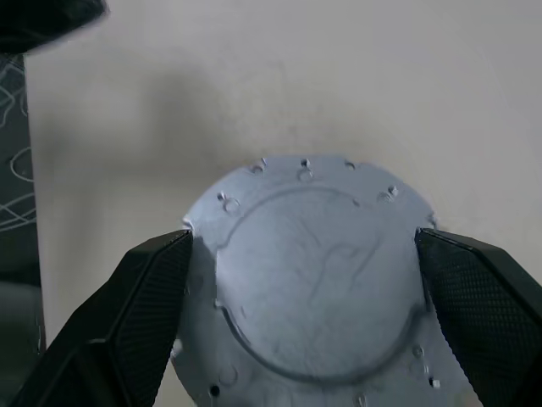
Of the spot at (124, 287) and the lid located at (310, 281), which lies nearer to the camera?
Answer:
The spot at (124, 287) is nearer the lens.
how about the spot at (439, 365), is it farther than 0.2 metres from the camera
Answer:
no
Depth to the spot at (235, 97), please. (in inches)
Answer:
Depth: 7.7 inches.
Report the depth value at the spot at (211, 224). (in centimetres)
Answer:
Looks like 10.1 centimetres.
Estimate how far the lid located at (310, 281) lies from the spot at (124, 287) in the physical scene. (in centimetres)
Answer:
approx 4.6 centimetres
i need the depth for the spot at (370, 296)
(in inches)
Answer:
Roughly 3.4 inches from the viewpoint.
